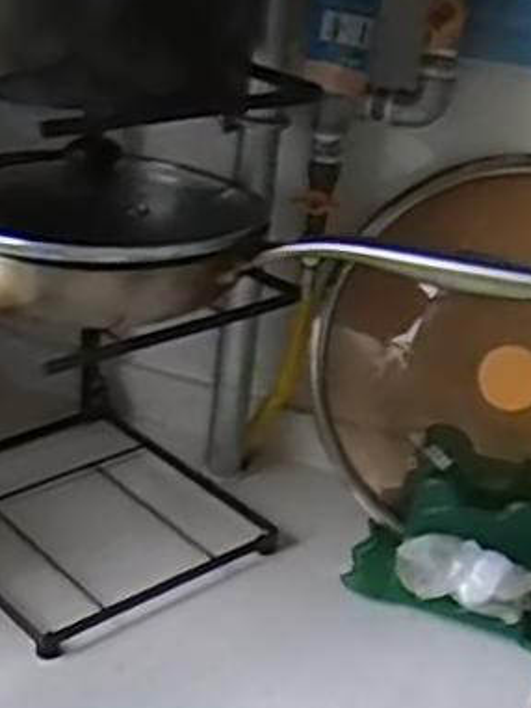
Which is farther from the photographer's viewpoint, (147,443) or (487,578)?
(147,443)

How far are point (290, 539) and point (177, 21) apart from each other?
0.44m

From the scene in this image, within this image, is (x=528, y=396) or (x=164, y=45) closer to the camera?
(x=164, y=45)

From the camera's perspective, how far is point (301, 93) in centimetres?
79.2

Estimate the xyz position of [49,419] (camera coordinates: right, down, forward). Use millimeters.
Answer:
(-204, 61, 1018)

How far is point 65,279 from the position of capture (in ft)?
2.31

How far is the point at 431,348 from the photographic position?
102.7 cm

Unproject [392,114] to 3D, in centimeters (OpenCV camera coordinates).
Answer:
(9.6, -18.3, 85.0)

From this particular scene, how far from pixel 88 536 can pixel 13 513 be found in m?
0.07

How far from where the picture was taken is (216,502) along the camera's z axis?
3.104ft

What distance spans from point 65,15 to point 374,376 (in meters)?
0.51

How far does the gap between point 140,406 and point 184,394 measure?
4.5cm

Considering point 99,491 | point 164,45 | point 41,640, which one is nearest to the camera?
point 164,45

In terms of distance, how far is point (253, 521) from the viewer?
92.6 cm

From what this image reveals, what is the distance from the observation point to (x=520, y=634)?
0.84m

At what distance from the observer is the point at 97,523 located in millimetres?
902

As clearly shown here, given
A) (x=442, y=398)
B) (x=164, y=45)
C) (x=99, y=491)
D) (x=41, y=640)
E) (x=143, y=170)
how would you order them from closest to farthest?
(x=164, y=45), (x=41, y=640), (x=143, y=170), (x=99, y=491), (x=442, y=398)

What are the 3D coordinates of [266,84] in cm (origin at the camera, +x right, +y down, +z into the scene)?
(0.0, -19.7, 80.6)

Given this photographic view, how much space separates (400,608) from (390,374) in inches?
10.66

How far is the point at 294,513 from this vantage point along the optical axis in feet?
3.10

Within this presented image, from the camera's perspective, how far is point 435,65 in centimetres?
83.5

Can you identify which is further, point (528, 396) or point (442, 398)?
point (442, 398)

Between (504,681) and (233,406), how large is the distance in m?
0.32
